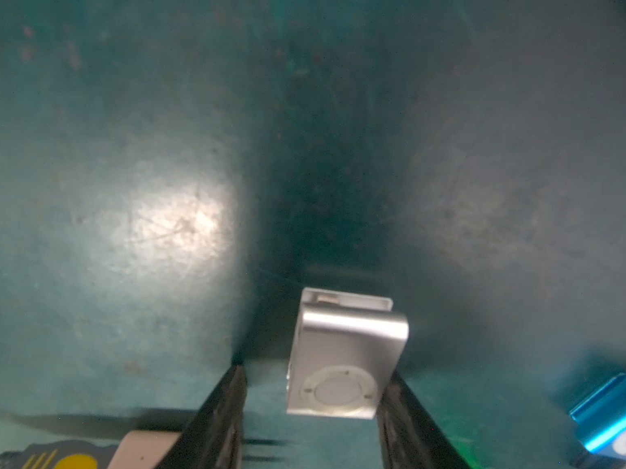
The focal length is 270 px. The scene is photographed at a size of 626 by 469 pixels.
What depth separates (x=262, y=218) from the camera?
0.219ft

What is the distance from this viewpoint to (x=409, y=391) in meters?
0.081

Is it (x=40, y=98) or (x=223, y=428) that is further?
(x=223, y=428)

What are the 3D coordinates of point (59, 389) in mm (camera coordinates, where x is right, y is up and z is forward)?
(-89, -50, 95)

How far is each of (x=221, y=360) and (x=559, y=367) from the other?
11.4 cm

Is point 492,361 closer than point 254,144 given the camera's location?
No

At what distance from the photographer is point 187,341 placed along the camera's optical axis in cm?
8.6

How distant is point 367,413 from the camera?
86 millimetres

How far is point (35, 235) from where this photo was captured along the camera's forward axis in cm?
6.7

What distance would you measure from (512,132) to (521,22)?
0.75 inches

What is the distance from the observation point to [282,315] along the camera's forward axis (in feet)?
0.268

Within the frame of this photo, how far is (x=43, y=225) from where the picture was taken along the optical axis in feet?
0.216

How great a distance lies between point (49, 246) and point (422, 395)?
12.3 centimetres

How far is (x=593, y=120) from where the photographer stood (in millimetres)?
58

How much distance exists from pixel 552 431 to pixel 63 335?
0.598 ft

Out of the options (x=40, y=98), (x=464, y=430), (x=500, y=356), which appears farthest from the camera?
(x=464, y=430)

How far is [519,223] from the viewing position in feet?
0.228

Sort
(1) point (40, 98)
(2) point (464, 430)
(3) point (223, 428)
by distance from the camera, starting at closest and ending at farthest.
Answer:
(1) point (40, 98), (3) point (223, 428), (2) point (464, 430)

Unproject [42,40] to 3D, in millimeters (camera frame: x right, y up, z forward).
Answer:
(-50, 33, 48)

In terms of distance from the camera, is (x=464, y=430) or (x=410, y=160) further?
(x=464, y=430)

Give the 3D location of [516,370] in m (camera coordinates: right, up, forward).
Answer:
(0.069, -0.043, 0.096)
